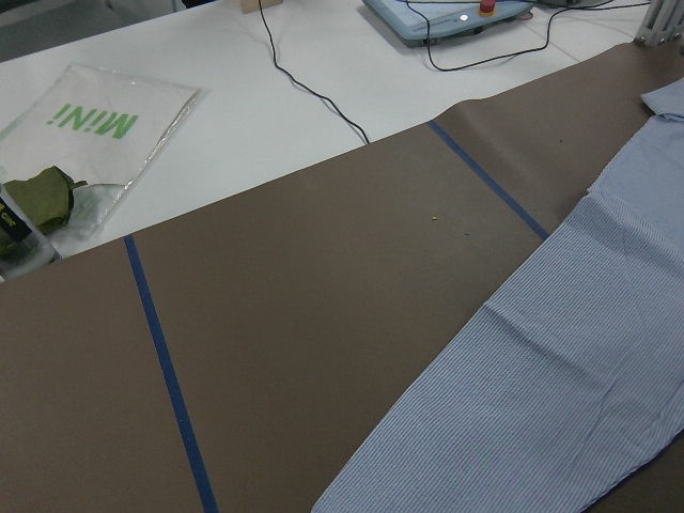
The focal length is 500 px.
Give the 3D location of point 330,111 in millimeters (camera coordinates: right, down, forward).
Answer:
(-20, -249, 838)

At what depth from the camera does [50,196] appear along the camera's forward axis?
0.679 meters

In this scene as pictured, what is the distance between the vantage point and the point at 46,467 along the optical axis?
0.408m

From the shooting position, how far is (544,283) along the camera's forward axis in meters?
0.495

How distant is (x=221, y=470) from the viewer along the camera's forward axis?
401 mm

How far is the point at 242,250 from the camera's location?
21.09 inches

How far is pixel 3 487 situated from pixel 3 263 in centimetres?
28.6

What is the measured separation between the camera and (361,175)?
596mm

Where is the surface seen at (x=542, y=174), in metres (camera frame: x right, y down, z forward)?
(0.235, -0.100, 0.584)

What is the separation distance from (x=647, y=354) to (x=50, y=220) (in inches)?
27.89

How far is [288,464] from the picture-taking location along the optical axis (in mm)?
401

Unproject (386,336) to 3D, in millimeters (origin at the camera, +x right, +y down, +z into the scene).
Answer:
(41, 72, 467)

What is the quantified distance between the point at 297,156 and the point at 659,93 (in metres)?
0.510

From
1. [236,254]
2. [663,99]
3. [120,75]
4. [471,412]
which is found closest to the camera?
[471,412]

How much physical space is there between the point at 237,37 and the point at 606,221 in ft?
2.571

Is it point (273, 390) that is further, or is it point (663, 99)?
point (663, 99)

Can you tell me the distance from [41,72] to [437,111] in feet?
2.451

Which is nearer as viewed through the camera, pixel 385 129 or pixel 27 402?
pixel 27 402

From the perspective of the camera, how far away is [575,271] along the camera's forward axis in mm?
500

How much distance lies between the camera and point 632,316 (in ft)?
1.534

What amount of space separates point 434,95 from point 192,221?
0.498 metres

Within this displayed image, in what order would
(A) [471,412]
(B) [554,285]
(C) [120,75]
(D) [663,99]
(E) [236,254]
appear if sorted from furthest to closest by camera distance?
1. (C) [120,75]
2. (D) [663,99]
3. (E) [236,254]
4. (B) [554,285]
5. (A) [471,412]
